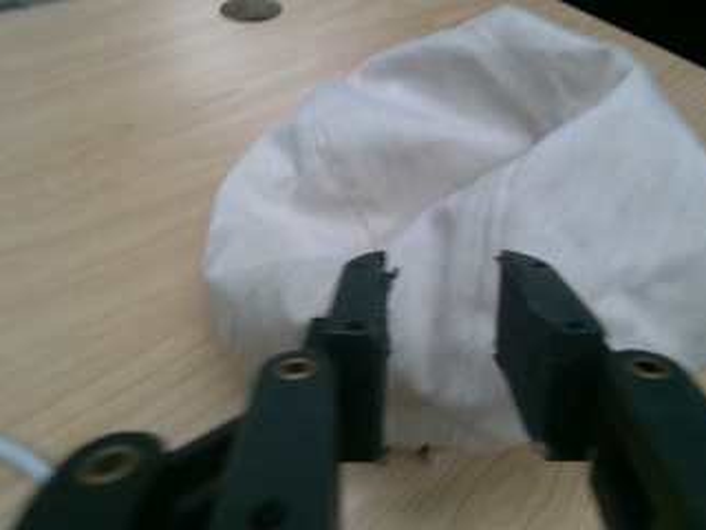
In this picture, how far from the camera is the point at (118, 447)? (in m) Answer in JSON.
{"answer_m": 0.064}
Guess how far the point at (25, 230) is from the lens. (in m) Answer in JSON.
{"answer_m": 0.240}
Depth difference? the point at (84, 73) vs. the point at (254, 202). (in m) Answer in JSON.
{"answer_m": 0.126}
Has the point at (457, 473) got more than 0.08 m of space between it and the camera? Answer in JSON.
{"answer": true}
